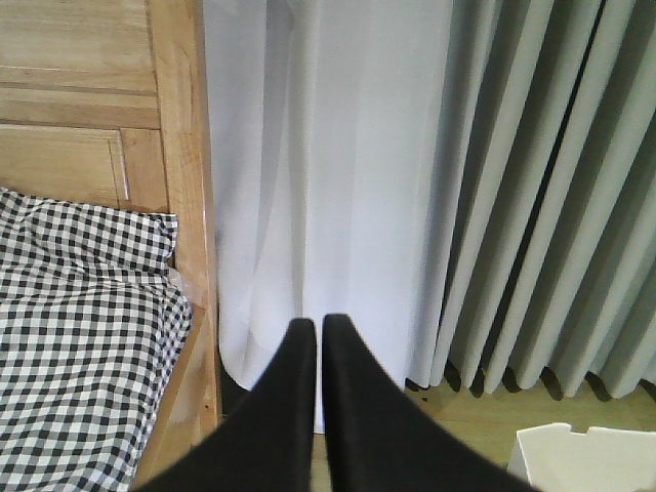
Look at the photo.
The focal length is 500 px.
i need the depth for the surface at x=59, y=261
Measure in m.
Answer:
about 0.802 m
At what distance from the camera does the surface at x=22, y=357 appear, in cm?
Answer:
about 64.8 cm
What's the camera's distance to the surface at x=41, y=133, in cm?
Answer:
about 80.9 cm
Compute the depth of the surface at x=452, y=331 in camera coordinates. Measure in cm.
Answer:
about 123.5 cm
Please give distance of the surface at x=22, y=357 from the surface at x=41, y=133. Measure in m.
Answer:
about 0.356 m
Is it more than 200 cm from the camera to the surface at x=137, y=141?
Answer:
no
